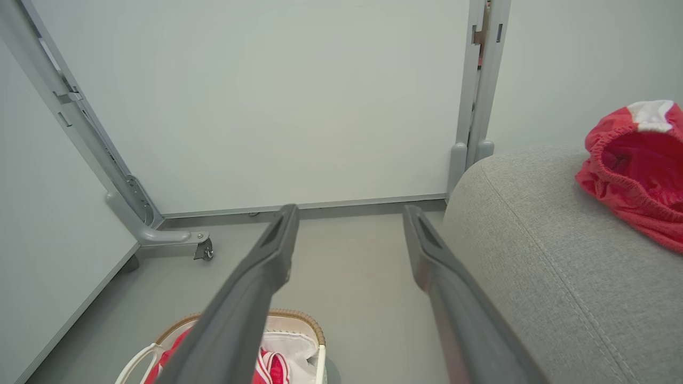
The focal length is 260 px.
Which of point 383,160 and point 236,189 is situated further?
point 236,189

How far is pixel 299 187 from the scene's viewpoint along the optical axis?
0.79 m

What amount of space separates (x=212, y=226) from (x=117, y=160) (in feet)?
1.12

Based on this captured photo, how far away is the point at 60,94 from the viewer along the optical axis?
597 millimetres

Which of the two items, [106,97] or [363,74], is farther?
[106,97]

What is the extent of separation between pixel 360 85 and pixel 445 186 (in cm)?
37.5

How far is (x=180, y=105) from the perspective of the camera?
2.183 ft

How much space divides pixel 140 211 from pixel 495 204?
0.96 metres

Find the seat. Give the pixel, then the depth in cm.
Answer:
(533, 250), 27.3 cm

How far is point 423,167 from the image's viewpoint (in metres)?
0.73

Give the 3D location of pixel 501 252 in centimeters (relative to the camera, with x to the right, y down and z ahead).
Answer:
(19.0, 7.3, 30.7)

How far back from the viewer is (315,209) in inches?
36.09

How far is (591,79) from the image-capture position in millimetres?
575

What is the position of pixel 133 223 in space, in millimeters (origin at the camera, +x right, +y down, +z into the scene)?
(-589, 91, 726)

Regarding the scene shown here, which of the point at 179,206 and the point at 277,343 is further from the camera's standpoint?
the point at 179,206

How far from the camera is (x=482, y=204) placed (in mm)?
371

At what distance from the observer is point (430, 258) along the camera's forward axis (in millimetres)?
82

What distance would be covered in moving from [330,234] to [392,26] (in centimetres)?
56.4
